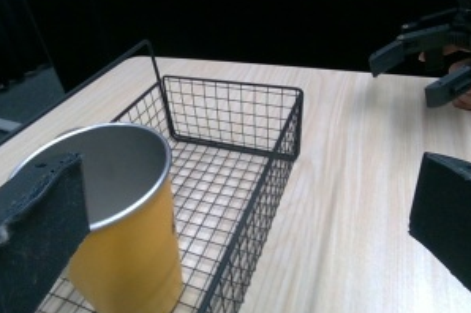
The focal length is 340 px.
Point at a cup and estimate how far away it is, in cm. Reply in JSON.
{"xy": [120, 252], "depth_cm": 16.2}
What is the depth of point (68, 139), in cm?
20.6
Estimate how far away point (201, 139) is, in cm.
38.7
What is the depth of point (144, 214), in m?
0.159
